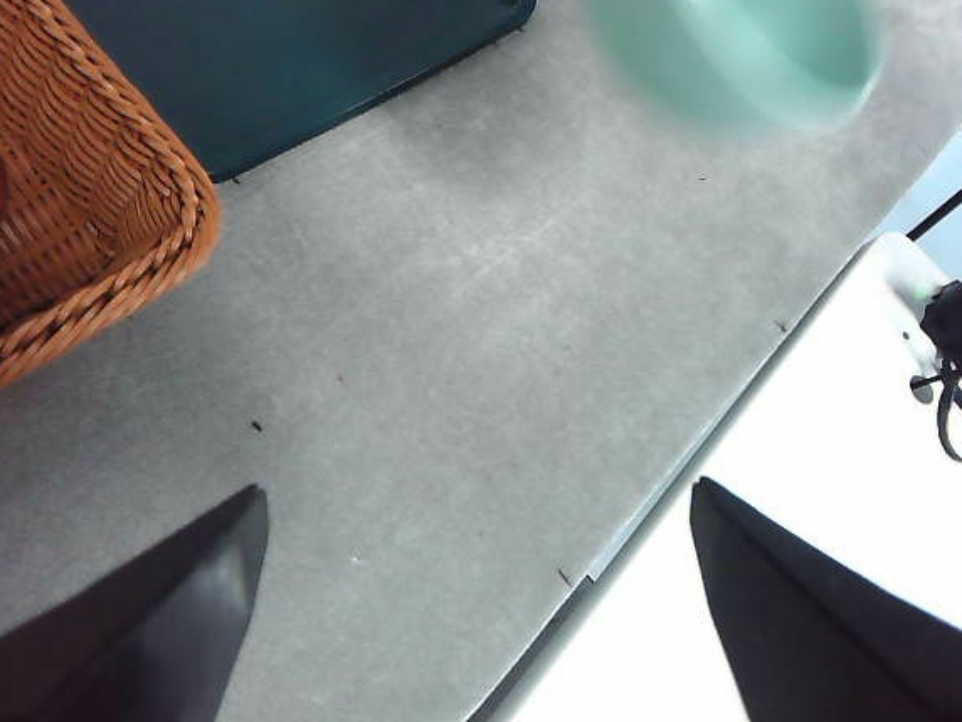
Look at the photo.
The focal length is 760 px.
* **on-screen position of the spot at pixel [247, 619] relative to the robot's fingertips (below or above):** below
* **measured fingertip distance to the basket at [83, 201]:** 27.8 cm
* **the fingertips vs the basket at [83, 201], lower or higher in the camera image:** lower
